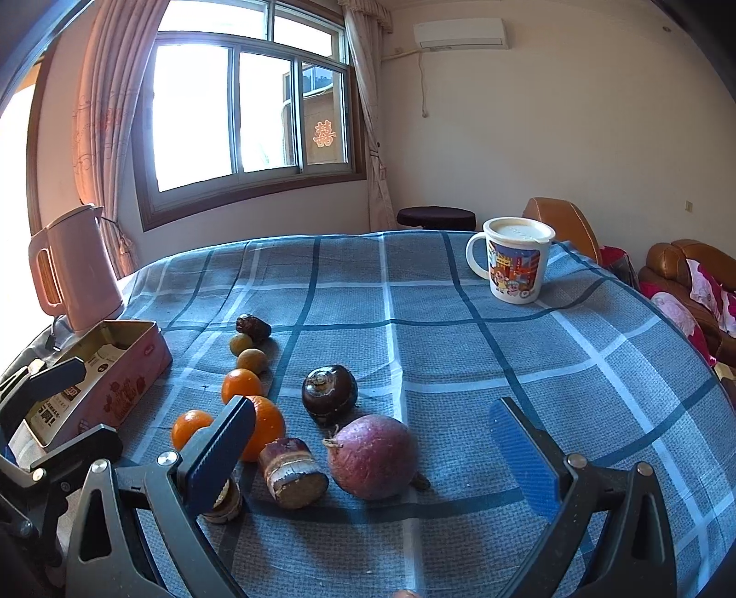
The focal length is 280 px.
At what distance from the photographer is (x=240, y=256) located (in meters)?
0.441

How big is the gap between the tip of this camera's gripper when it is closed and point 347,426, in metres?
0.028

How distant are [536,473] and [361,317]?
10.72 inches

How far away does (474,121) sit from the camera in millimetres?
1801

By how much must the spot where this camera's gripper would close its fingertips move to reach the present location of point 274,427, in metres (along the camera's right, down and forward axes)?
(-0.063, 0.033, 0.034)

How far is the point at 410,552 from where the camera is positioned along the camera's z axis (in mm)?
106

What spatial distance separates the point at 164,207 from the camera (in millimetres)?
978

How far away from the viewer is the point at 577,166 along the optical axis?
1.530m

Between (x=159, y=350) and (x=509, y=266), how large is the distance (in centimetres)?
42.0

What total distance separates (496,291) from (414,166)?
230.7 centimetres

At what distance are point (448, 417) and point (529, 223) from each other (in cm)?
30.4

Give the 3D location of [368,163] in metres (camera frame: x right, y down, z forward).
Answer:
(-0.021, -1.320, 2.172)

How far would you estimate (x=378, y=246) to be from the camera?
1.409ft

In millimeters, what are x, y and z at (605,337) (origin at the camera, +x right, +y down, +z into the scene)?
(245, 21, 220)

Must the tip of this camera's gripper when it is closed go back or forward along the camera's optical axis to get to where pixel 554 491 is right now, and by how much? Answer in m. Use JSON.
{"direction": "back", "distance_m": 0.074}

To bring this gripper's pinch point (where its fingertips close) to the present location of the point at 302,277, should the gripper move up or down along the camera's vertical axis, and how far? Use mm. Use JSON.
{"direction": "up", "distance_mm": 96}

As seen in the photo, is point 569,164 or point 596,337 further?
point 569,164

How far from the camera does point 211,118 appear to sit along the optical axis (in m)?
1.053

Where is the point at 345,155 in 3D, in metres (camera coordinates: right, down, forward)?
(-0.214, -1.332, 2.059)

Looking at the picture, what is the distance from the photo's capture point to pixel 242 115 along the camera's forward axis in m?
1.203

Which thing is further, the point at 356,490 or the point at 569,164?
the point at 569,164

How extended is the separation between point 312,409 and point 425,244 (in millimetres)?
321

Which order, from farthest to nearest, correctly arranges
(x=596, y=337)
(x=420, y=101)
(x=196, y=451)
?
(x=420, y=101) > (x=596, y=337) > (x=196, y=451)

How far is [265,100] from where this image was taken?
1294 mm

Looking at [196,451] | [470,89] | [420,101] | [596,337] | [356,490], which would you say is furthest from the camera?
[420,101]

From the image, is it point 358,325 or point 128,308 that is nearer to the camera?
point 358,325

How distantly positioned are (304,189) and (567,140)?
205.2 centimetres
